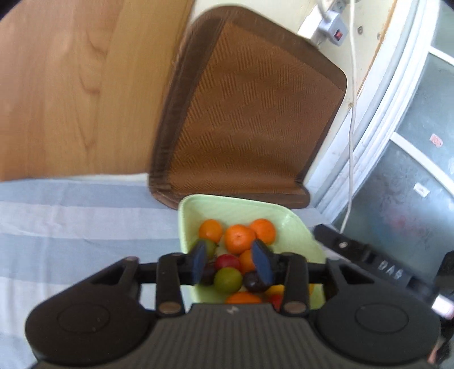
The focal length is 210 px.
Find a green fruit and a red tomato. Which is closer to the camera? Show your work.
Green fruit: pixel (228, 280), depth ≈ 18.5 cm
Red tomato: pixel (227, 261), depth ≈ 21.4 cm
Compare the depths: 18.5 < 21.4
Closer to the camera: green fruit
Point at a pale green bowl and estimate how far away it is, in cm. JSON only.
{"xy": [244, 205], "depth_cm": 28.4}
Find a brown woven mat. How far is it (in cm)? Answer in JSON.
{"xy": [244, 113], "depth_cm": 32.4}
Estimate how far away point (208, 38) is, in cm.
21.0
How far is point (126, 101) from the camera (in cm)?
24.3
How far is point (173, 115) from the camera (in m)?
0.275
